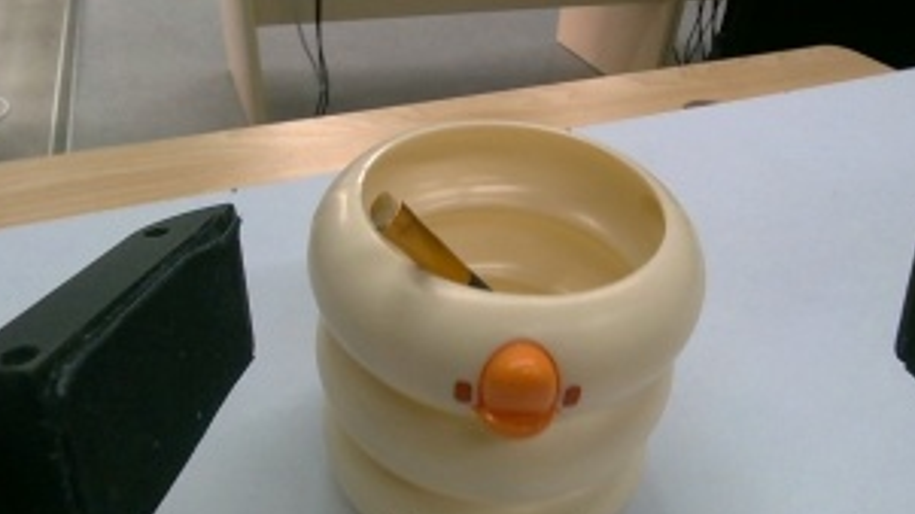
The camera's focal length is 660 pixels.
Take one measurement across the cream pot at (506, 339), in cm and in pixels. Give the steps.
True span: about 9.6 cm
Edges: (317, 345), (685, 345)
Span in the image = 685 - 317 = 368 px
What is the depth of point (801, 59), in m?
0.612
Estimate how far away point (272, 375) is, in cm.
24.0
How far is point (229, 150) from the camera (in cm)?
40.0
